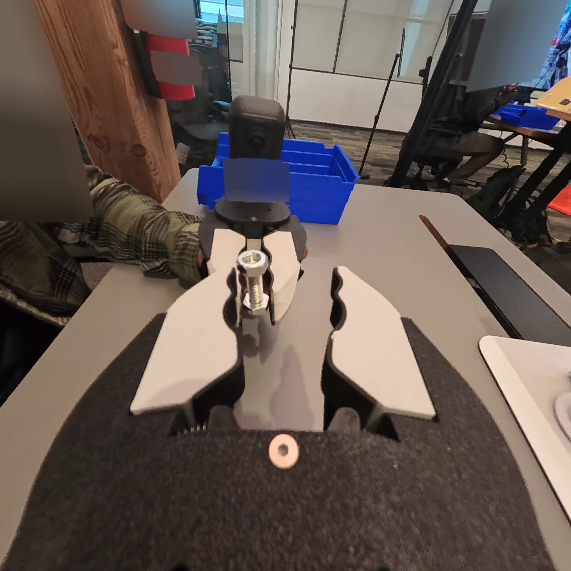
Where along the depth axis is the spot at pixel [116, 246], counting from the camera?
0.35 m
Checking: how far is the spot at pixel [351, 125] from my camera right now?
4.47 m
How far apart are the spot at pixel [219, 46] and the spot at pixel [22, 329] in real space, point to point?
3.49 m
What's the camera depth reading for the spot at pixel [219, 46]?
2.57 m
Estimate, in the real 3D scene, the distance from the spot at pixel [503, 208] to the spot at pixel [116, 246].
2.92 m
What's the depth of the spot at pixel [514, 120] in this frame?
1.73 m
